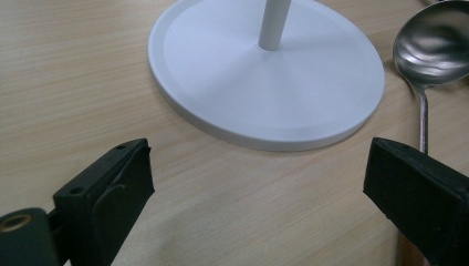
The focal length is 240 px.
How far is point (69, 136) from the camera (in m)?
0.151
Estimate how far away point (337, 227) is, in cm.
13.8
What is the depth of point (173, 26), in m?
0.210
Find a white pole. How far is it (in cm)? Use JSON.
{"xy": [271, 38], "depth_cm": 19.8}
